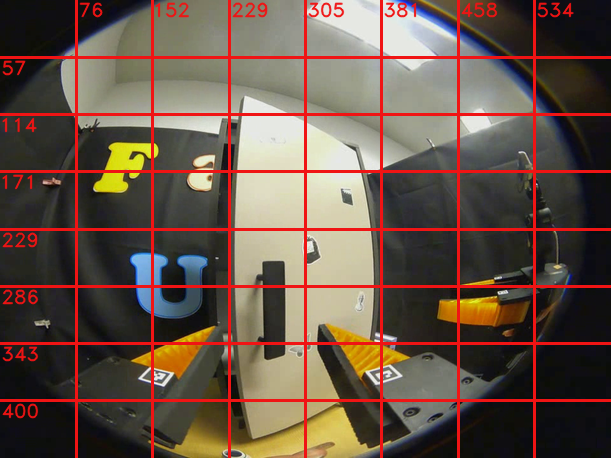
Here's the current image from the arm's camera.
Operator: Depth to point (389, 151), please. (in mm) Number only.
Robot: 2085
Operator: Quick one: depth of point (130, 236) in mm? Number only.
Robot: 576
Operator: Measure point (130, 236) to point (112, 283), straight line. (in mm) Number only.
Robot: 233
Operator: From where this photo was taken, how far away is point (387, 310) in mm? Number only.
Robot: 1292
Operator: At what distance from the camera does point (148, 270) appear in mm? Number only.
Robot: 590
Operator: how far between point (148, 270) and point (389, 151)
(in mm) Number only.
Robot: 2495
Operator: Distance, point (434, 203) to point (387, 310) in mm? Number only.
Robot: 893
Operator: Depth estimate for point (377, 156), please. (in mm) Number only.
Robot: 1848
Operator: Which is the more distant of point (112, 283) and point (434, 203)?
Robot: point (434, 203)
